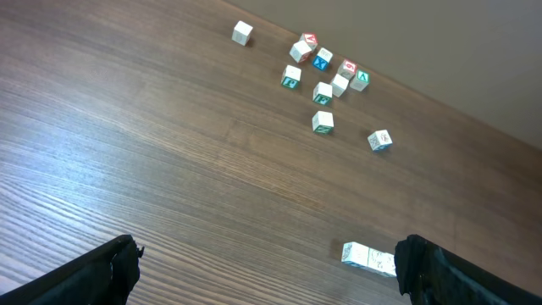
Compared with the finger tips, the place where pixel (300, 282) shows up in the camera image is lower.
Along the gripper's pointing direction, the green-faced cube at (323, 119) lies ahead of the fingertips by 42.7 centimetres.
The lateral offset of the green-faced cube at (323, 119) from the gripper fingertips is 9.6 centimetres right.
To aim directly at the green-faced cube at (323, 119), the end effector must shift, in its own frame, down.
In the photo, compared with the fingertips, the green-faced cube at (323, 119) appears higher.
